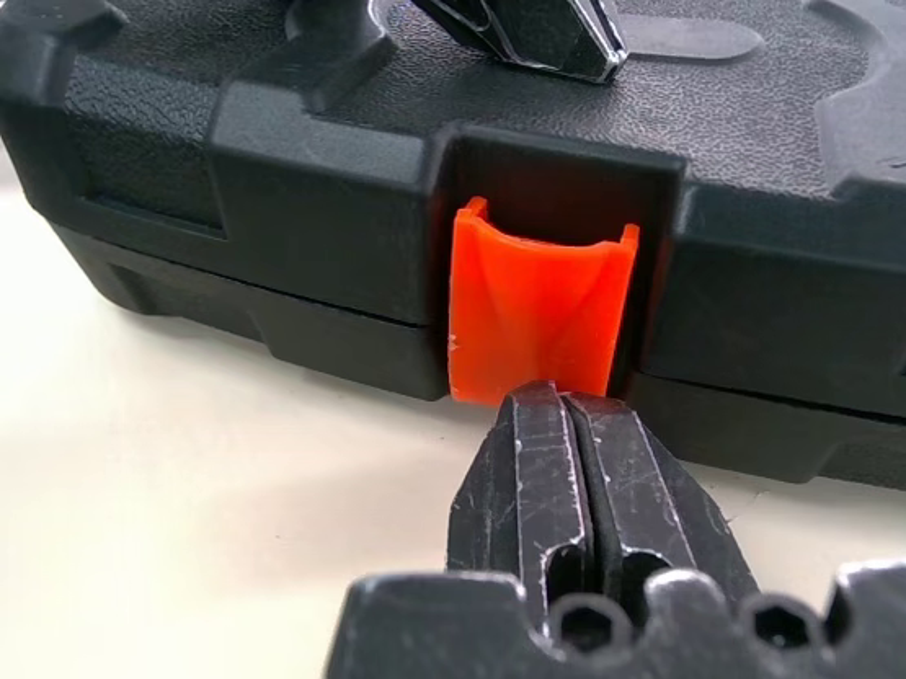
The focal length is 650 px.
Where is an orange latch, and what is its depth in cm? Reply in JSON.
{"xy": [542, 297], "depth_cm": 9.4}
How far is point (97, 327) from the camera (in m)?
0.165
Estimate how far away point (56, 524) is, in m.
0.128
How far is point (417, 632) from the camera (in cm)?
4.6
